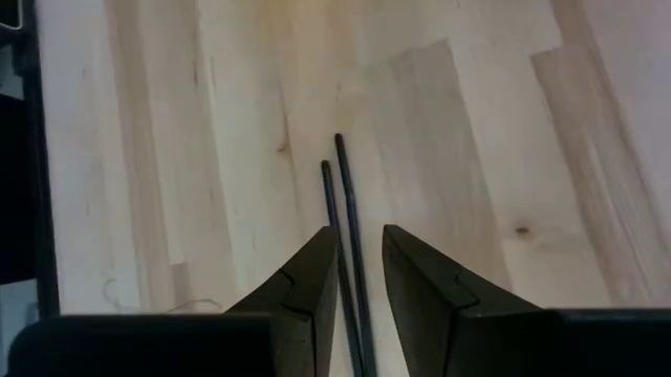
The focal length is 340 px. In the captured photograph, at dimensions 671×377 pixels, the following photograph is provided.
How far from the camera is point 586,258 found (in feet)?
0.444

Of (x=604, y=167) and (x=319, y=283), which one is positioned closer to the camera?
(x=319, y=283)

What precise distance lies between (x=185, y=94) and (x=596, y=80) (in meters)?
0.213

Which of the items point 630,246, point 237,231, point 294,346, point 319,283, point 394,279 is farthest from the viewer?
point 237,231

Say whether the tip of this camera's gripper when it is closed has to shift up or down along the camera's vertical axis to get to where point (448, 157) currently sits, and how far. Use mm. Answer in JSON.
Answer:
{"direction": "up", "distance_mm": 33}

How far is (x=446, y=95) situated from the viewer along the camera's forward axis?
158mm

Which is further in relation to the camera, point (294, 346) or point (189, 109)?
point (189, 109)

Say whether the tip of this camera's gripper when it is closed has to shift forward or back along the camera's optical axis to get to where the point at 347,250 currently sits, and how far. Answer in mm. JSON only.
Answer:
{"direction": "forward", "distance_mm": 61}

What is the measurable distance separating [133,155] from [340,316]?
0.171 m

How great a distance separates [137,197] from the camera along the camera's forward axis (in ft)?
0.733

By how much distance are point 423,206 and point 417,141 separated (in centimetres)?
3.1

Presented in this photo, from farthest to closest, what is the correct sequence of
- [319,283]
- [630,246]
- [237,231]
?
[237,231], [630,246], [319,283]

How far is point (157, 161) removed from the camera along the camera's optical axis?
217 millimetres

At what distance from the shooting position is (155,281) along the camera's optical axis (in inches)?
8.46

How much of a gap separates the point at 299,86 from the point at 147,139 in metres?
0.112

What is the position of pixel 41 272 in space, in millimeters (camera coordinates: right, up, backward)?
(-211, -60, -244)

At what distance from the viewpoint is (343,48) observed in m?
0.177

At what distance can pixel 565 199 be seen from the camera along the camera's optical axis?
13.9 cm

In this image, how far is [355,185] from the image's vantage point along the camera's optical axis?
0.171 metres

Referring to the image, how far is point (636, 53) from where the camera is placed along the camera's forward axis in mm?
135

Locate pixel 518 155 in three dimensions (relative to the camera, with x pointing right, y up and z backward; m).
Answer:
(0.079, 0.015, -0.146)

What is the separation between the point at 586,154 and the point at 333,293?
122 millimetres

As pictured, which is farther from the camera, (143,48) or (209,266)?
(143,48)

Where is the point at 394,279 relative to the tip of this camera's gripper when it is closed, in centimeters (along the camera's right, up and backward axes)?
(0.7, -0.7, 1.2)

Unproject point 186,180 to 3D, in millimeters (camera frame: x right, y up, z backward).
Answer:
(-90, 5, -208)

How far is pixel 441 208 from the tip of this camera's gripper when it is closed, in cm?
6.1

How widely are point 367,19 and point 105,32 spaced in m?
0.193
